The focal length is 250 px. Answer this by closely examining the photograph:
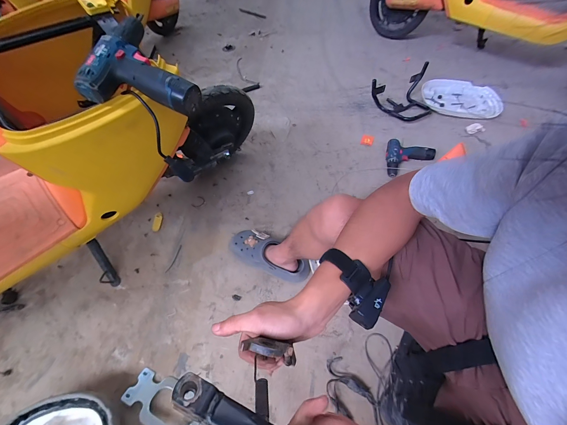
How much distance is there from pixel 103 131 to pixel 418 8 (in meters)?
2.143

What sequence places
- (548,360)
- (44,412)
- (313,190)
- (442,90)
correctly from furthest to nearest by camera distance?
(442,90), (313,190), (44,412), (548,360)

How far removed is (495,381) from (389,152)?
902 millimetres

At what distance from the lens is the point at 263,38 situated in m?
1.824

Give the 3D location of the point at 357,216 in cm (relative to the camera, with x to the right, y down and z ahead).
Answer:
(10.3, 0.5, 34.2)

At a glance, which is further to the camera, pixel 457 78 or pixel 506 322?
pixel 457 78

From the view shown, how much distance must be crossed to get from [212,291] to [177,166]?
425mm

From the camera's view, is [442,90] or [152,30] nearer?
[442,90]

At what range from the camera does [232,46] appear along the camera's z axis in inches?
66.97

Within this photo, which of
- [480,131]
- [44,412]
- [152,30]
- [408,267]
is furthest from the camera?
[152,30]

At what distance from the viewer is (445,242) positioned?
0.395 metres

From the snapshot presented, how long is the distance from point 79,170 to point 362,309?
590 millimetres

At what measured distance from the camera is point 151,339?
708 millimetres

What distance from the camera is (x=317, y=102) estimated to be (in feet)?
4.337

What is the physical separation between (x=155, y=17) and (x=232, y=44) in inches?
19.29

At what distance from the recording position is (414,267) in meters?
0.379

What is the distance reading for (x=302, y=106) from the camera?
1.305 metres

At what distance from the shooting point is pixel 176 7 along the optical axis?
1.639 metres

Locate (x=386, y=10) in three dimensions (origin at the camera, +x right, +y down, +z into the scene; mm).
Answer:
(806, -1572, 1935)

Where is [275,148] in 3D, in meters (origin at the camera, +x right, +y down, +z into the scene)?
(-0.037, -0.293, 1.140)

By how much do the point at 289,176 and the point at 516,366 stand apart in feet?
2.831

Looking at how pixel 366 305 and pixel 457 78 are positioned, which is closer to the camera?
pixel 366 305

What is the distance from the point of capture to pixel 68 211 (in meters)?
0.650
